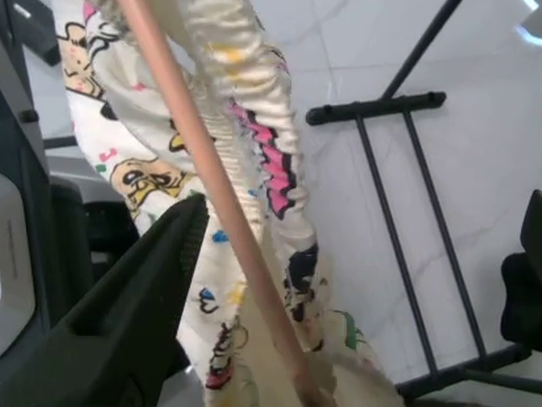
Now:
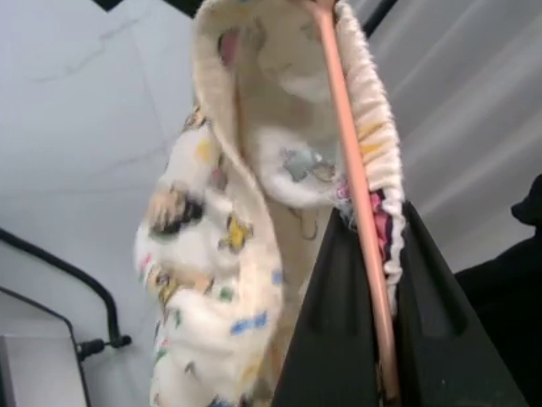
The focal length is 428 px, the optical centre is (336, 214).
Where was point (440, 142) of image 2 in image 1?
out of view
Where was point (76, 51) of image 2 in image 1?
out of view
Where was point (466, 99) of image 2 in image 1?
out of view
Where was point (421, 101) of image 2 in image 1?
out of view
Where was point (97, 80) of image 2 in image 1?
out of view
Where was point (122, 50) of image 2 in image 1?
out of view
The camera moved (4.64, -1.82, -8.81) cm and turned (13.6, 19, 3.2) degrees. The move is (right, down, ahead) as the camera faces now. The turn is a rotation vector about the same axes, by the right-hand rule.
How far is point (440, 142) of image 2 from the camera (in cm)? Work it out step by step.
In image 1: out of view, so can't triangulate
Estimated depth ≈ 141.5 cm
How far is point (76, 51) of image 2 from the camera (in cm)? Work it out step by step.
In image 1: out of view, so can't triangulate
Estimated depth ≈ 127.1 cm
